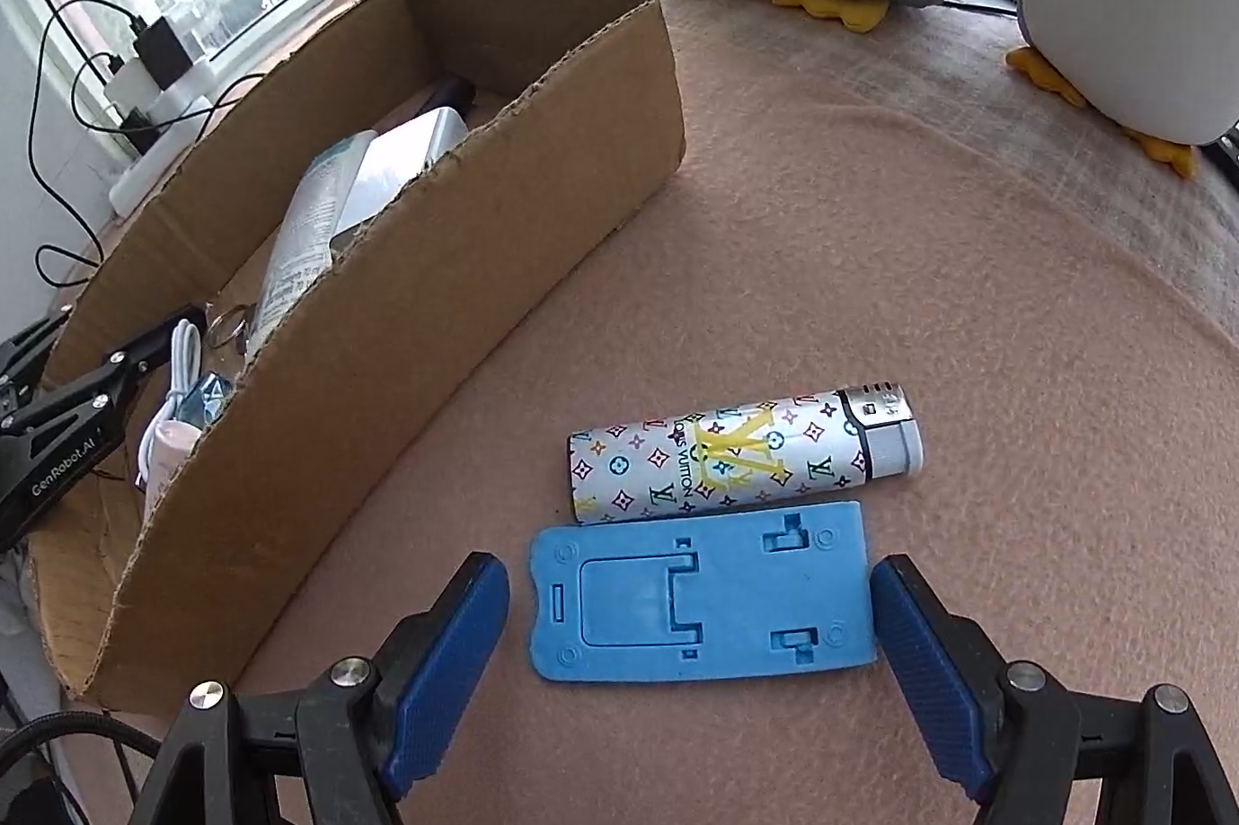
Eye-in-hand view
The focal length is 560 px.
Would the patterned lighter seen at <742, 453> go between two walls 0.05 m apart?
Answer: Yes
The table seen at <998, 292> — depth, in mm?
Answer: 143 mm
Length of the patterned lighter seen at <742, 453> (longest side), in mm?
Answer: 82 mm
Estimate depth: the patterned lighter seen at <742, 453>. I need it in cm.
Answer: 12.3 cm
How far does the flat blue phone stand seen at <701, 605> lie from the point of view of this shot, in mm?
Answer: 115 mm
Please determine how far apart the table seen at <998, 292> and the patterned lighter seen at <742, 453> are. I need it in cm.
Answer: 9.4 cm
